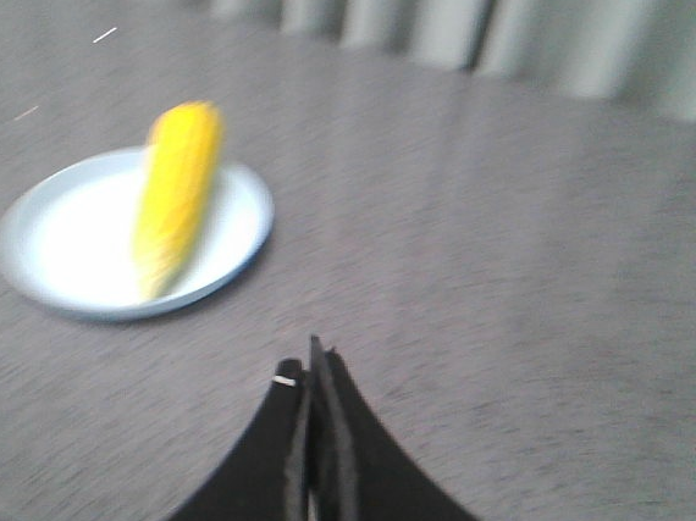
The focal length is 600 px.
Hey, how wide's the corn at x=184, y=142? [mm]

Probably around 47 millimetres.

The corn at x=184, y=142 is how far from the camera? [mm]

460 millimetres from the camera.

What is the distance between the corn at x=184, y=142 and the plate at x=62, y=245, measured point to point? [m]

Approximately 0.118 metres.

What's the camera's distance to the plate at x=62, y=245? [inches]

Its depth is about 17.4 inches.

